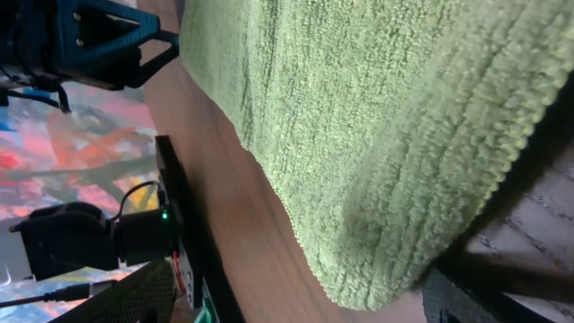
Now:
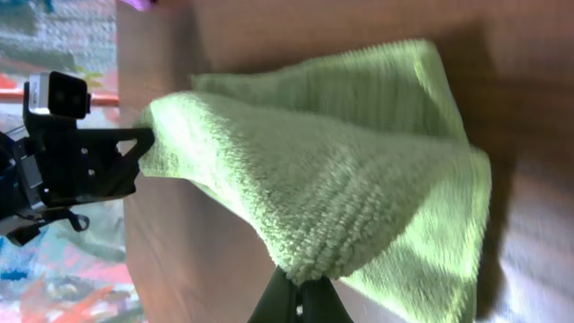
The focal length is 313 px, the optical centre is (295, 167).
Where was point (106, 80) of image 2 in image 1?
out of view
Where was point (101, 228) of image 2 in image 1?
hidden
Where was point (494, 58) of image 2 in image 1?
out of view
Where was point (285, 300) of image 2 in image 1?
on the gripper
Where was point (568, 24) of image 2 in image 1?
out of view
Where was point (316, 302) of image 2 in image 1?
on the gripper
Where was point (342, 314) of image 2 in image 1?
on the gripper
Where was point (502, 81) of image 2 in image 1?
out of view
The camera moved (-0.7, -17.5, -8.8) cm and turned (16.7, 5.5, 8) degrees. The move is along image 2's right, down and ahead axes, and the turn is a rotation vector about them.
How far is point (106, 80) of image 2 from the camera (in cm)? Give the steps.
Same point in image 1: out of view, so can't triangulate
Depth ≈ 94.5 cm
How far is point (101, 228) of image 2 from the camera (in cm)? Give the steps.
Same point in image 1: hidden, so can't triangulate
Depth ≈ 106.5 cm
